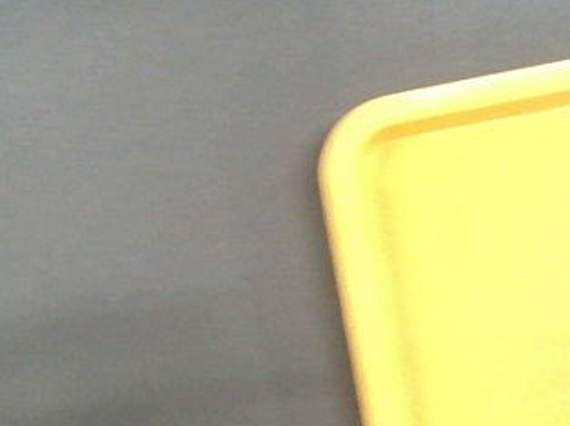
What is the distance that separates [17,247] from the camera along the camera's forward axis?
394mm

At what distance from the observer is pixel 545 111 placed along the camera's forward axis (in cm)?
37.2

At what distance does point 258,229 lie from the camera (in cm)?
38.9

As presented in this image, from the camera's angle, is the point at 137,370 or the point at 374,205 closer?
the point at 374,205

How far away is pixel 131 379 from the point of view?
40.4 centimetres

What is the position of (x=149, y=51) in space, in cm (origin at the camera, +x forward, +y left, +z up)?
(37.5, 7.0, 8.3)

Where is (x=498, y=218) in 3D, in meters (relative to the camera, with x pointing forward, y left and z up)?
(0.381, -0.115, -0.004)

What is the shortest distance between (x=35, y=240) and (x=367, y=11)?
0.712 ft

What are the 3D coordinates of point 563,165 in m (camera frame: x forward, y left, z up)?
(0.376, -0.147, 0.024)

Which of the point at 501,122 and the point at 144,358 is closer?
the point at 501,122

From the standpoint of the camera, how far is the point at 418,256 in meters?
0.384

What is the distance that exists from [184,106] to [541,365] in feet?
0.806

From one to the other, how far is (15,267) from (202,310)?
10.9 cm

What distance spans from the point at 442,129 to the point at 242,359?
16.9cm

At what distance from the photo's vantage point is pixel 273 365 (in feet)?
1.315

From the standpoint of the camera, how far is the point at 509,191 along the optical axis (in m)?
0.379

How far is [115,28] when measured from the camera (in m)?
0.374

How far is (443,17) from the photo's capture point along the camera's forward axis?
37.0 cm

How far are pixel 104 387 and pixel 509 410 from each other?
0.238 meters

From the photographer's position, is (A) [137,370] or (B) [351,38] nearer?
(B) [351,38]

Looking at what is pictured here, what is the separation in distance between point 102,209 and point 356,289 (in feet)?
0.479
